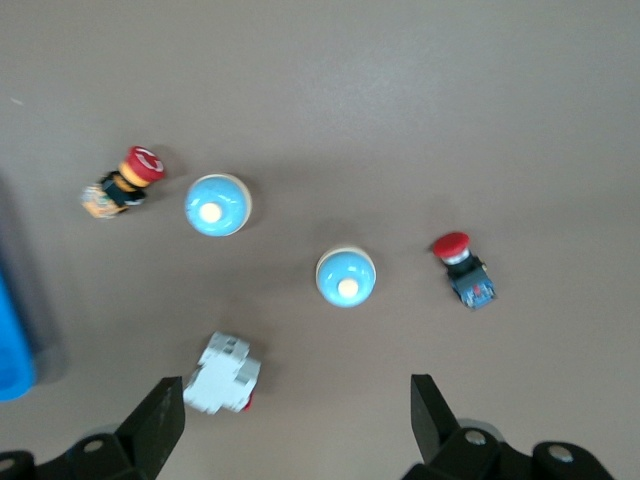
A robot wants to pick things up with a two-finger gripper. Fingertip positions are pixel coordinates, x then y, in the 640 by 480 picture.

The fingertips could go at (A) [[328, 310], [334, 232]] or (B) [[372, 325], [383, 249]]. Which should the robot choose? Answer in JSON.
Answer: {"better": "A", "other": "slips"}

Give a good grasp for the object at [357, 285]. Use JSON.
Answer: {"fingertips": [[307, 279], [383, 268]]}

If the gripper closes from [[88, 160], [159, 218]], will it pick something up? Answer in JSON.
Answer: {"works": true}

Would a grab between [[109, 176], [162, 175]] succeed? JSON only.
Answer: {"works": false, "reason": "too_narrow"}

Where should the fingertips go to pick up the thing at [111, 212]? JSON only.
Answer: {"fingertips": [[107, 161], [151, 208]]}

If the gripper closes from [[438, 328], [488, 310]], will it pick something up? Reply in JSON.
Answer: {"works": false, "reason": "misses"}

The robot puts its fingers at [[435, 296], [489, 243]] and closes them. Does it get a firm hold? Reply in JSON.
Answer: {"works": true}

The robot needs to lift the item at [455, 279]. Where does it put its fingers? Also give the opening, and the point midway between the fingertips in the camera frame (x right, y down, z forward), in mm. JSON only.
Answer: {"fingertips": [[437, 281], [488, 254]], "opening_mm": 60, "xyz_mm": [150, 29, 414]}

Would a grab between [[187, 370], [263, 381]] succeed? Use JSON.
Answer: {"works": true}

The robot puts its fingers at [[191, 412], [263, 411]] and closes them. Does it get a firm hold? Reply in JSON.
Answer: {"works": false, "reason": "misses"}

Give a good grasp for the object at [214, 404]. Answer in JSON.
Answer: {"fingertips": [[190, 359], [262, 383]]}

